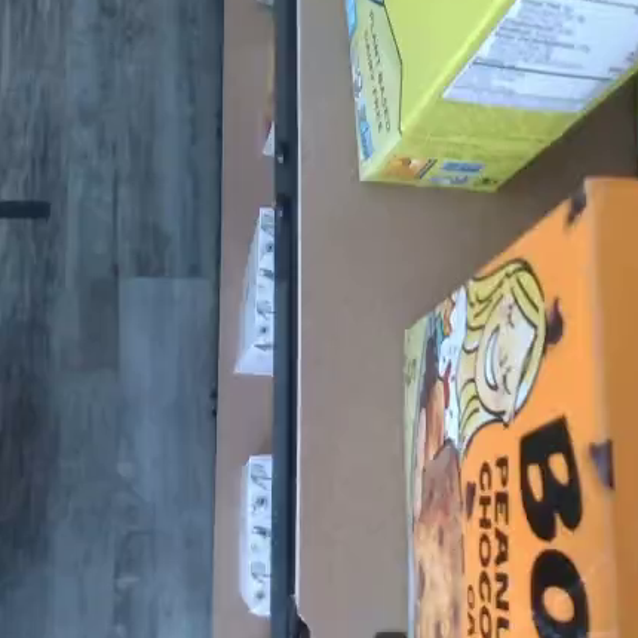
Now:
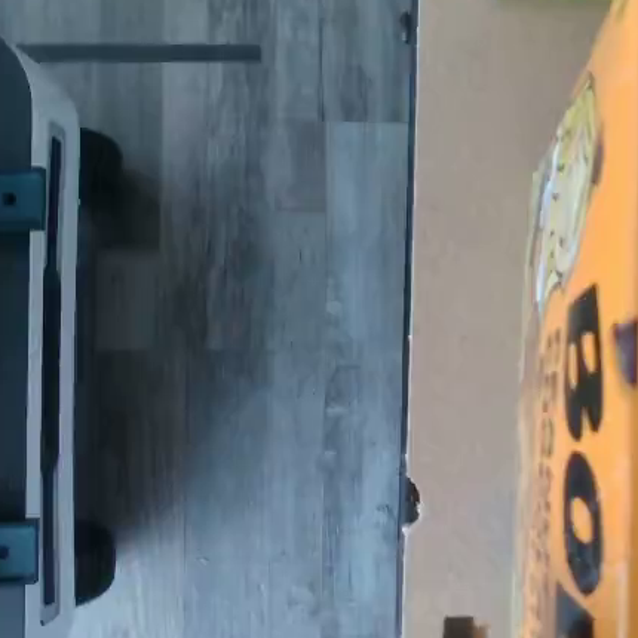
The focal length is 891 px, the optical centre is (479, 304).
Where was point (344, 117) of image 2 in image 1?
[139, 273]
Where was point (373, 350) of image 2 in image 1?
[169, 512]
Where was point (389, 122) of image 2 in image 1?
[188, 277]
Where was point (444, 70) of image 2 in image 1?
[325, 243]
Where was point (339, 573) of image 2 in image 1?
out of view
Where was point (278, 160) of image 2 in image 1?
[66, 317]
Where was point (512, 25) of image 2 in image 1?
[382, 208]
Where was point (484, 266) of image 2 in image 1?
[366, 411]
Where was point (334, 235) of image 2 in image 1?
[127, 392]
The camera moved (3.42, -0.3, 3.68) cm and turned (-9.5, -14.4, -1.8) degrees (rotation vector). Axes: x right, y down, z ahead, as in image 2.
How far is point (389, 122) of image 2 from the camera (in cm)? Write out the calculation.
In image 1: (188, 277)
Lens distortion: small
Corrected for the turn = (188, 277) rotated by (9.5, 14.4, 1.8) degrees = (422, 126)
Disparity in x = 422 - 389 = 33 px
Pixels from centre = 422 - 479 = -57 px
Depth = (focal length · move right - pixels from centre · move ahead) / disparity = (891 · 3.42 - (-57) · 3.68) / 33 = (3047.22 - (-209.76)) / 33 = 3256.98 / 33 = 98.7 cm
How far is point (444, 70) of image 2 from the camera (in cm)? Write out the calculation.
In image 1: (325, 243)
Lens distortion: small
Corrected for the turn = (325, 243) rotated by (9.5, 14.4, 1.8) degrees = (554, 91)
Disparity in x = 554 - 444 = 110 px
Pixels from centre = 554 - 479 = 75 px
Depth = (focal length · move right - pixels from centre · move ahead) / disparity = (891 · 3.42 - 75 · 3.68) / 110 = (3047.22 - 276) / 110 = 2771.22 / 110 = 25.2 cm
